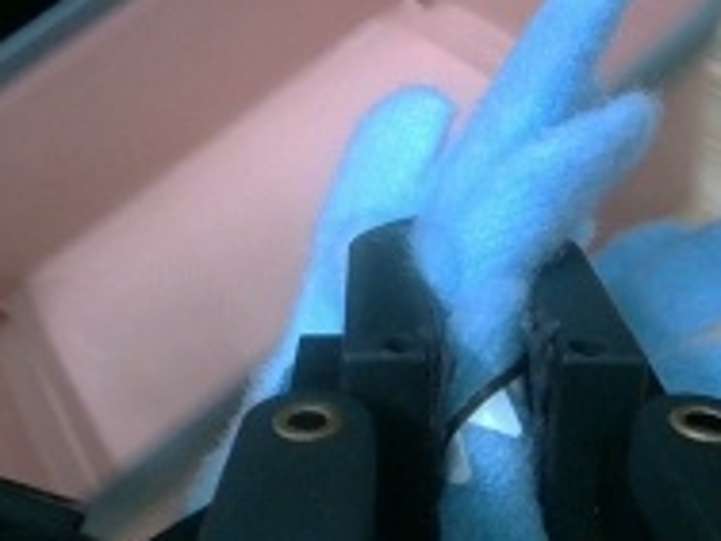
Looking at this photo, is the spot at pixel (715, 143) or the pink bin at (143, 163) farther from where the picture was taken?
The pink bin at (143, 163) is farther.
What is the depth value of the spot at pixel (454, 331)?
The camera is 9.4 centimeters from the spot at pixel (454, 331).
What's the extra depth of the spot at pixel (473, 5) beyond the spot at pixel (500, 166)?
My estimate is 25.2 centimeters.
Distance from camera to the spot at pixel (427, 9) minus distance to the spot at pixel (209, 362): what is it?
6.8 centimeters more distance.
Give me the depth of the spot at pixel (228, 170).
35.7 centimeters, roughly.
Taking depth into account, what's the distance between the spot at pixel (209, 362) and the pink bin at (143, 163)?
I get 10.2 centimeters.
